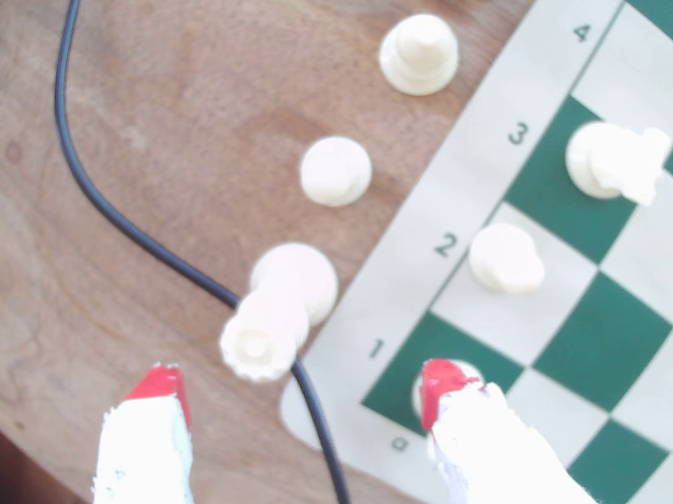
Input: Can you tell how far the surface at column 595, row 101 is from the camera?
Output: Around 14.3 cm.
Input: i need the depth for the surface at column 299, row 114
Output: Around 15.4 cm.
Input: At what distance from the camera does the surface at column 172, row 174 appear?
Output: Around 16.1 cm.
